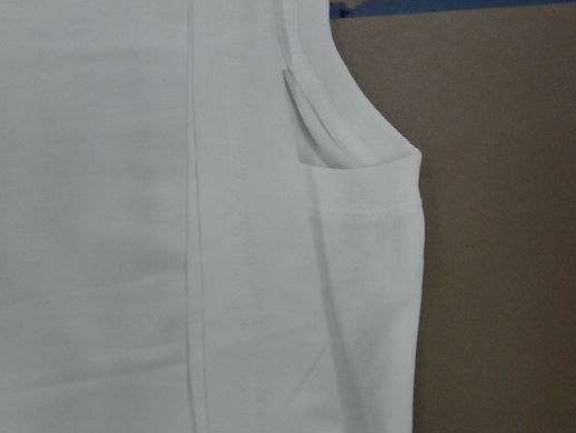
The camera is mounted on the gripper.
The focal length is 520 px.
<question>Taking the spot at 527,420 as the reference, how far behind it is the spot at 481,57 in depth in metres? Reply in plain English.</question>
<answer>0.048 m behind.</answer>
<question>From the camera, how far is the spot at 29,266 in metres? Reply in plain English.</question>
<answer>The depth is 0.241 m.</answer>
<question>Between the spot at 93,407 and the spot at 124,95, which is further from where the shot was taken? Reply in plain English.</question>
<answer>That's the spot at 124,95.</answer>
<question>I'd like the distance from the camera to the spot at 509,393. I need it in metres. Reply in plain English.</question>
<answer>Close to 0.229 m.</answer>
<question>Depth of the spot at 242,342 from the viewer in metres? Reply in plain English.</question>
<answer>That's 0.231 m.</answer>
